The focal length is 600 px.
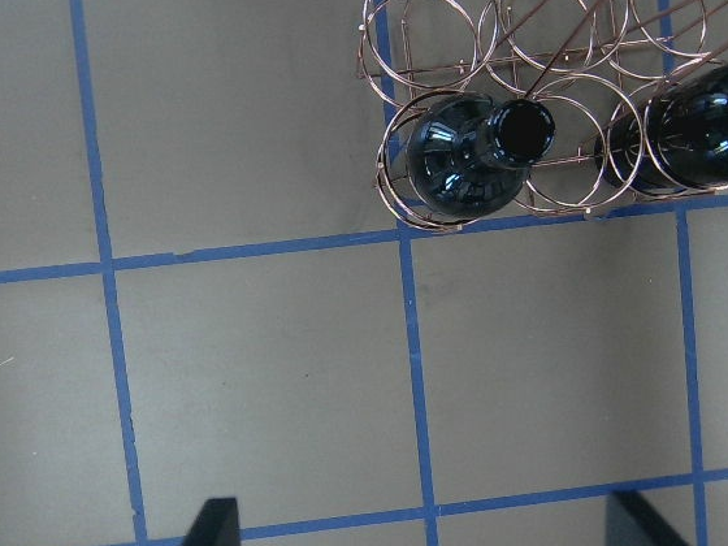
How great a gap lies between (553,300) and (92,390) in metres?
0.39

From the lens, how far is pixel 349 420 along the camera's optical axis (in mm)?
508

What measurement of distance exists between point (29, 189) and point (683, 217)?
0.54 meters

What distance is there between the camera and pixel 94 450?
50.3 cm

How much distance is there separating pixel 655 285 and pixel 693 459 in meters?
0.16

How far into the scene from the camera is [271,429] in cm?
50.6

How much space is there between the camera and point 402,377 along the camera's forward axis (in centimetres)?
50.7

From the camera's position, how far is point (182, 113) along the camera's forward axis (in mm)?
492

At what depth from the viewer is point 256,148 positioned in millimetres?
494

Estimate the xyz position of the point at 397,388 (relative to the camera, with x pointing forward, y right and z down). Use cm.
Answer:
(50.8, 2.8, 9.8)

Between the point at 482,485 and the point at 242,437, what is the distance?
21.0 cm

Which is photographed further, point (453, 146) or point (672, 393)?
point (672, 393)

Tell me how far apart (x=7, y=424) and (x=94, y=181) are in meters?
0.21

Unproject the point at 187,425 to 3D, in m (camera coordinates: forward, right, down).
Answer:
(0.504, -0.147, 0.128)

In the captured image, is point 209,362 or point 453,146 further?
point 209,362

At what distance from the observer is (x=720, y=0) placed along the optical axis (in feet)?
1.64

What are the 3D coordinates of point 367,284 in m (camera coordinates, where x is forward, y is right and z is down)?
(0.503, 0.003, 0.009)

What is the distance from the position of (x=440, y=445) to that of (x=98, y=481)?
289 millimetres

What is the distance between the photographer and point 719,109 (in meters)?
0.34

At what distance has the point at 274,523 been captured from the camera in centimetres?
51.0

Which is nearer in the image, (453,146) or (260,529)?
(453,146)
